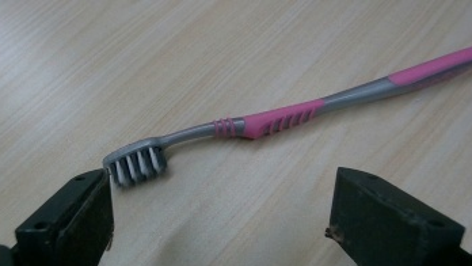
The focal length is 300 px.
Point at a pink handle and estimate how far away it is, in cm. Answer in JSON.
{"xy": [266, 122], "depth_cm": 13.7}
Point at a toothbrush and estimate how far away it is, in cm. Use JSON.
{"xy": [136, 163], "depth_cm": 14.3}
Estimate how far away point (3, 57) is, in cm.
21.7
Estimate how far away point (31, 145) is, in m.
0.17
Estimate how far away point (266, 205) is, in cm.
12.8
